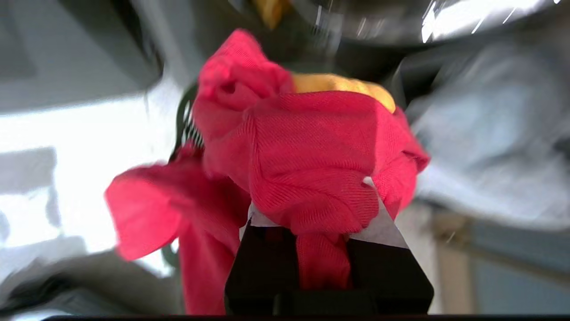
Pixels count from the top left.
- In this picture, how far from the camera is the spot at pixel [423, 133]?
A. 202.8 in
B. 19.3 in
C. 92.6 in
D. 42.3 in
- B
